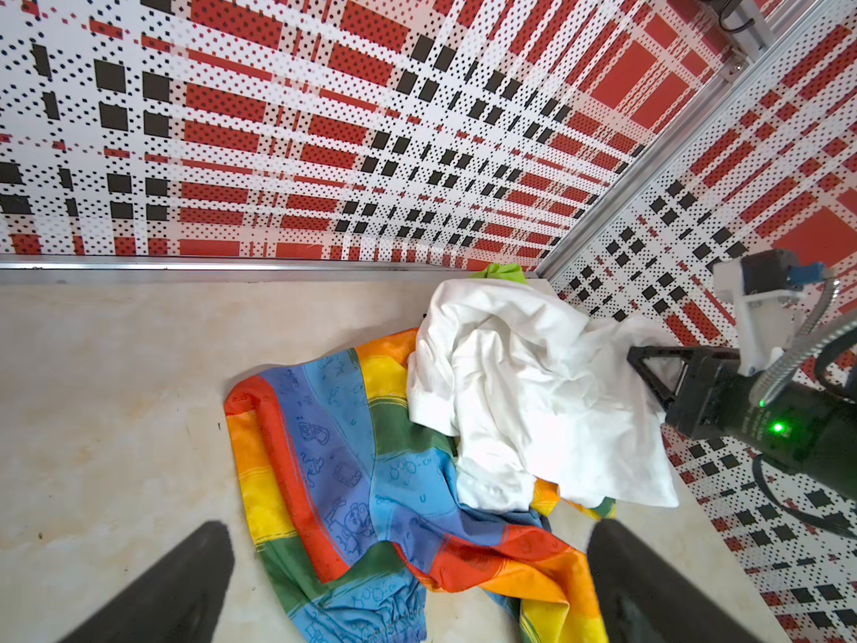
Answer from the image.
[request] Camera view: the rainbow cloth @ <348, 461> left or right of the gripper?
[reply] Left.
[request] How far forward must the end effector still travel before its fingertips draw even with the rainbow cloth @ <348, 461>? Use cm. Roughly is fine.
[reply] ~20 centimetres.
